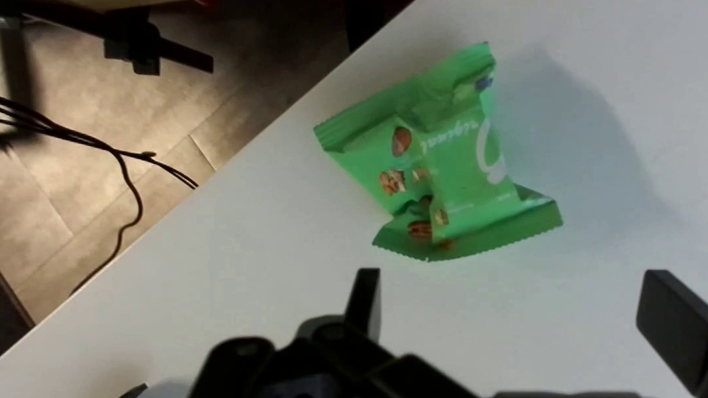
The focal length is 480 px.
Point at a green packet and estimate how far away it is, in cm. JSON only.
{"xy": [412, 141], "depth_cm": 21.4}
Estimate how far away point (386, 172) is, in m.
0.223
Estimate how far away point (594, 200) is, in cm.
23.5
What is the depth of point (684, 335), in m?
0.134
